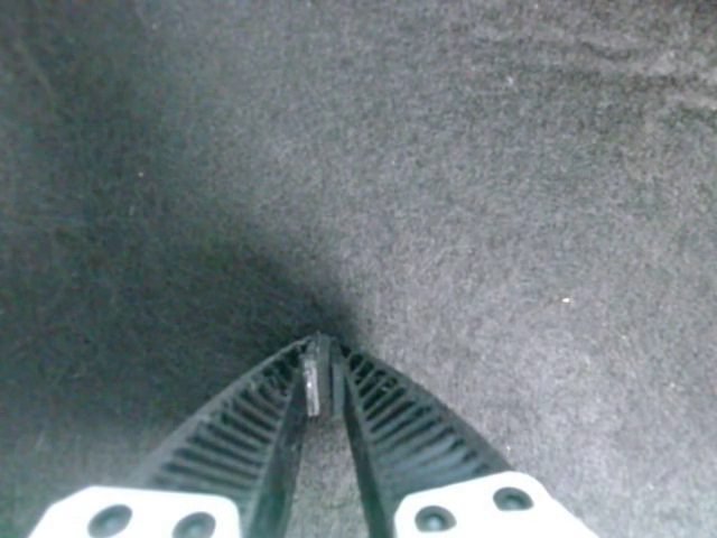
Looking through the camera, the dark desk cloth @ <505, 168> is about 12.9 cm away.
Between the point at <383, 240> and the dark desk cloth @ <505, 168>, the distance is 3.7 cm.
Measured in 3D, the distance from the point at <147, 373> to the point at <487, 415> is 8.5 cm.
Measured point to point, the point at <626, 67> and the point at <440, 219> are 5.7 cm apart.
